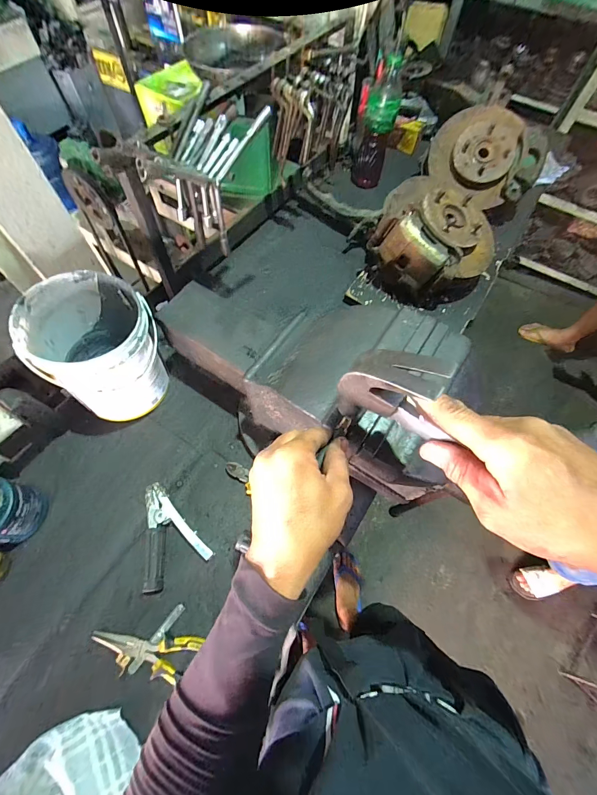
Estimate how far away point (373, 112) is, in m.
0.811
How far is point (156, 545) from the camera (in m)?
0.504
